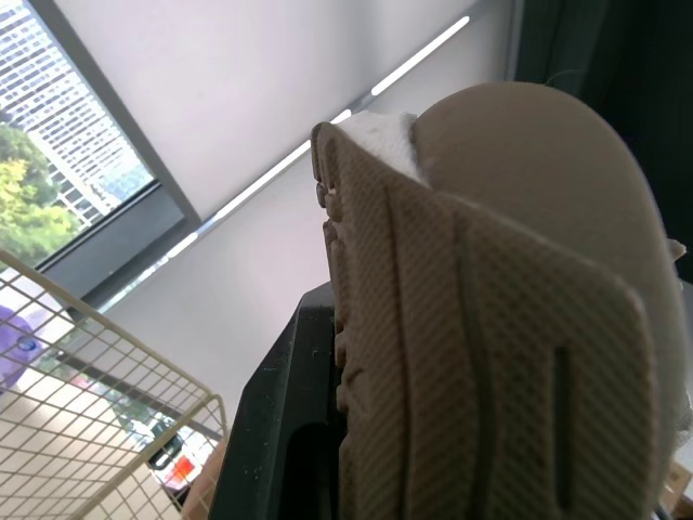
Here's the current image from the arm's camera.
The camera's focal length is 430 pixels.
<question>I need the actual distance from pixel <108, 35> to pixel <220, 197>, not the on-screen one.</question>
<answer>0.460 meters</answer>
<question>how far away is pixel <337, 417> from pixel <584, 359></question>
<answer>0.034 meters</answer>
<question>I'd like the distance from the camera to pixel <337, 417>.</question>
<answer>0.062 meters</answer>
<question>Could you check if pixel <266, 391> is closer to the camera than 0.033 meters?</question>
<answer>no</answer>
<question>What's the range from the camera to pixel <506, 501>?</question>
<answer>0.049 meters</answer>
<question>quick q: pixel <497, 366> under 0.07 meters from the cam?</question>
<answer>yes</answer>
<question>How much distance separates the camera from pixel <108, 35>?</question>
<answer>0.765 meters</answer>
